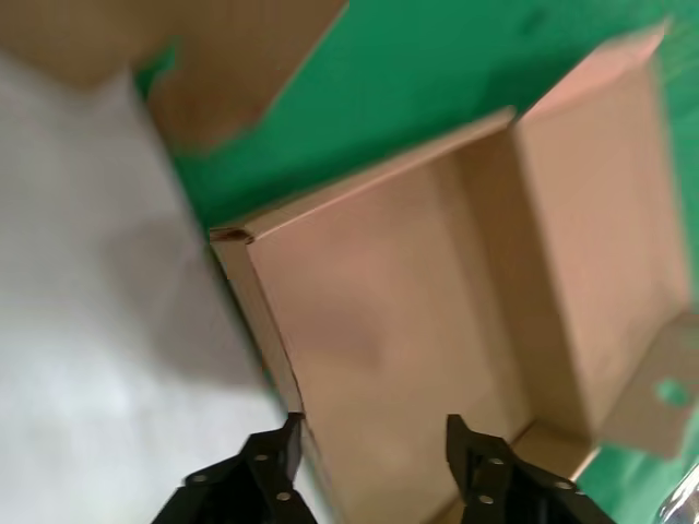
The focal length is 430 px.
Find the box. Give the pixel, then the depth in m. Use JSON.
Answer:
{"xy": [437, 295], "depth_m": 0.280}

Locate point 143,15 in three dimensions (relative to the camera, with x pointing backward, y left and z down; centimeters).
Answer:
(-18.8, 9.2, -11.1)

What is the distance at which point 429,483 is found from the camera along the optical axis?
28.4cm

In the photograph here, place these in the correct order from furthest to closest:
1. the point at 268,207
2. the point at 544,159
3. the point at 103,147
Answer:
the point at 544,159 > the point at 268,207 > the point at 103,147

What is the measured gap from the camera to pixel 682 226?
1.295 ft

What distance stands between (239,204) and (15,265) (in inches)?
4.02

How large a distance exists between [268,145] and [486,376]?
214mm

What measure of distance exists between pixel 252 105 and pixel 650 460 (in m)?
0.46

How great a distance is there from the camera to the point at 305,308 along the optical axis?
9.33 inches

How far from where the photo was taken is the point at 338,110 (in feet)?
0.80

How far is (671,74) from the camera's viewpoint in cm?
37.2

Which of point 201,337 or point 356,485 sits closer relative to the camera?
point 201,337

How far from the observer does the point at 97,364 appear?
0.20m

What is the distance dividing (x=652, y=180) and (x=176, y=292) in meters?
0.38

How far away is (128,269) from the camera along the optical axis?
0.20 meters

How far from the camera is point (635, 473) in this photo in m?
0.39

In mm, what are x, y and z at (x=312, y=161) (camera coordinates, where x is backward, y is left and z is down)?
(-240, 22, -58)

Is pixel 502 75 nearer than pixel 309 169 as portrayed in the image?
No
